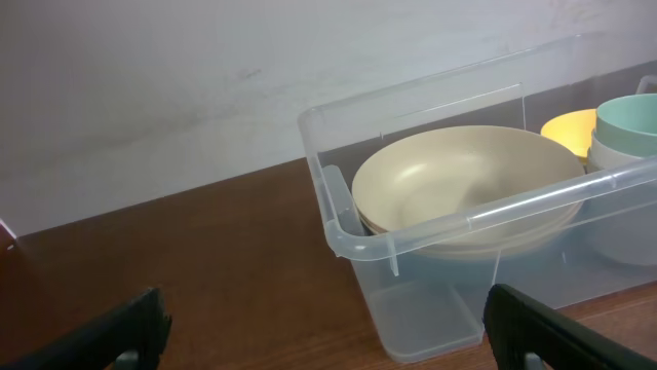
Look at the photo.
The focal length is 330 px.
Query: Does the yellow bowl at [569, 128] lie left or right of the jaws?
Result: Right
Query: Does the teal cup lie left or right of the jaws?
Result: Right
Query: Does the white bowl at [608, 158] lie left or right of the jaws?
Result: Right
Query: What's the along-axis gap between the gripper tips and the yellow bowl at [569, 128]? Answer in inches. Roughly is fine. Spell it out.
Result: Eleven inches
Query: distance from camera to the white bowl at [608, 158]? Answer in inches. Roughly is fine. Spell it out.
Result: Nine inches
